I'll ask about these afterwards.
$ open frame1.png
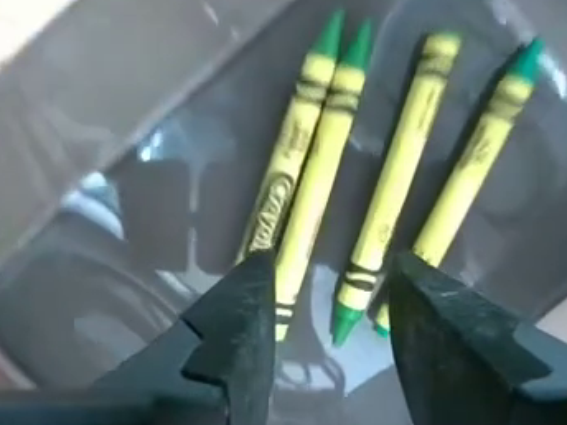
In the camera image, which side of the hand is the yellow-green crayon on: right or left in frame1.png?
Right.
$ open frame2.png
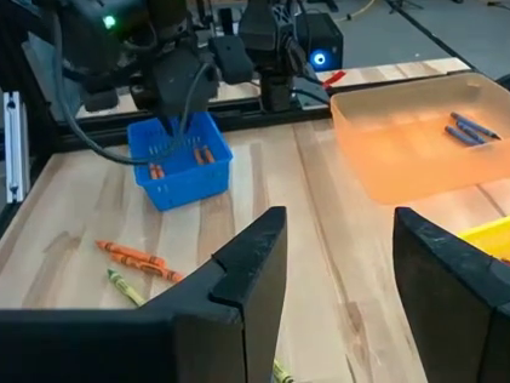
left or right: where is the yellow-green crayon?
Left.
